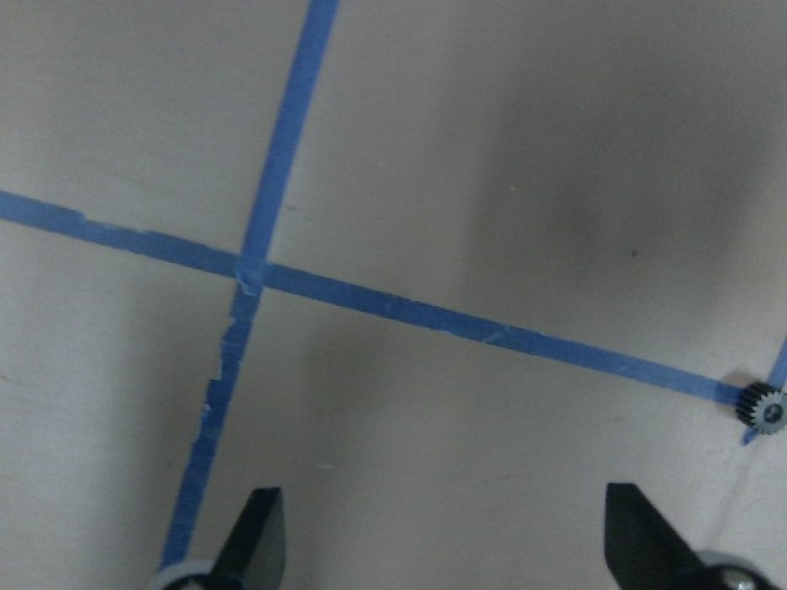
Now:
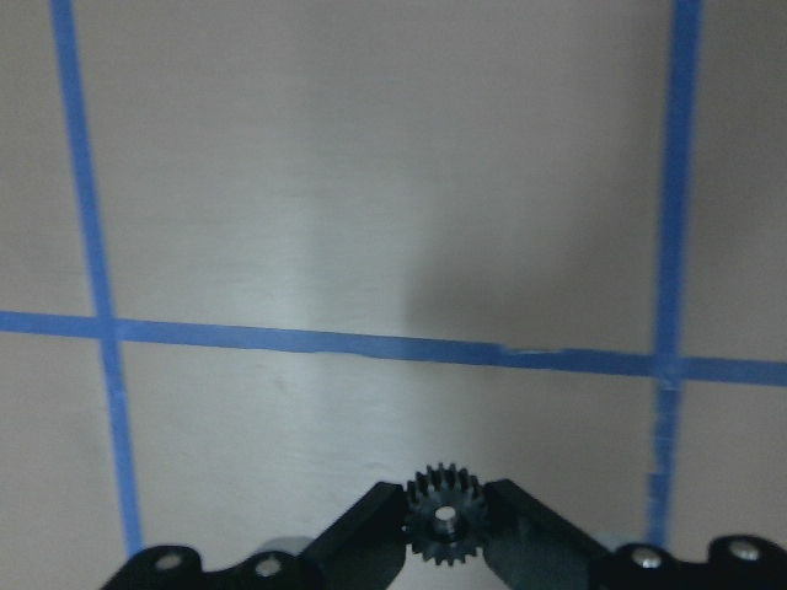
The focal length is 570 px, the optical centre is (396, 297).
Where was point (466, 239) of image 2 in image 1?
[54, 80]
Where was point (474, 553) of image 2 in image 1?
on the gripper
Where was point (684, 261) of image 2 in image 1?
[280, 166]
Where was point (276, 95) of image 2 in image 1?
out of view
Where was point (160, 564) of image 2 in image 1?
out of view
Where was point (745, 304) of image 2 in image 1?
[331, 223]
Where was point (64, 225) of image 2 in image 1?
out of view
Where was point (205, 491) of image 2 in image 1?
out of view
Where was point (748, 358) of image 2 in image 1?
[326, 277]
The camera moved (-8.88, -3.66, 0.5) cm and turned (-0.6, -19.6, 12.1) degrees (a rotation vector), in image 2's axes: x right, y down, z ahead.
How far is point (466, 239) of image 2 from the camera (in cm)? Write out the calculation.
Same point in image 1: (54, 80)
Lens distortion: small
With the camera's turn undone = (54, 80) rotated by (0.6, 19.6, -12.1) degrees = (248, 151)
Parallax in x = 248 - 466 = -218 px
Pixels from centre = 248 - 396 = -148 px
Depth = (focal length * move right - pixels from centre * move ahead) / parallax = (570 * (-8.88) - (-148) * 0.5) / (-218) = (-5061.6 - (-74)) / (-218) = -4987.6 / (-218) = 22.9 cm
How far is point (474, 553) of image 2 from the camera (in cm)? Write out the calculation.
Same point in image 1: it moves with the camera, so can't triangulate
Depth: about 11.2 cm
